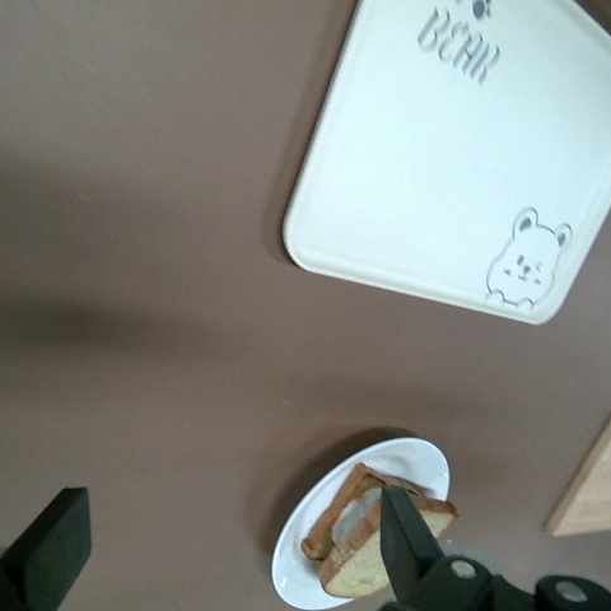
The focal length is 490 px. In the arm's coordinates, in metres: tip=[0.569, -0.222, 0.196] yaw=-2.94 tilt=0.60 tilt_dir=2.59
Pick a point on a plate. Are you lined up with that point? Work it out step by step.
Plate: at (409, 458)
Where the gripper would land, going straight down: (115, 282)
Error right in the image: about 0.261 m
Error up in the image: about -0.249 m
Image right, in the arm's axes = (cos(yaw), sin(yaw)) = (cos(-2.94), sin(-2.94)) = (-0.980, -0.200)
Image up, in the arm's axes = (-sin(yaw), cos(yaw)) = (0.200, -0.980)
Move = error right * image right + error up * image up = 0.261 * (-0.980, -0.200) + (-0.249) * (0.200, -0.980) = (-0.306, 0.192) m
Target = tip + move = (0.569, -0.222) + (-0.306, 0.192) = (0.263, -0.030) m
Length of the move = sqrt((-0.306)^2 + 0.192^2) = 0.361 m
Lined up (within 0.02 m)? 0.361 >= 0.02, so no
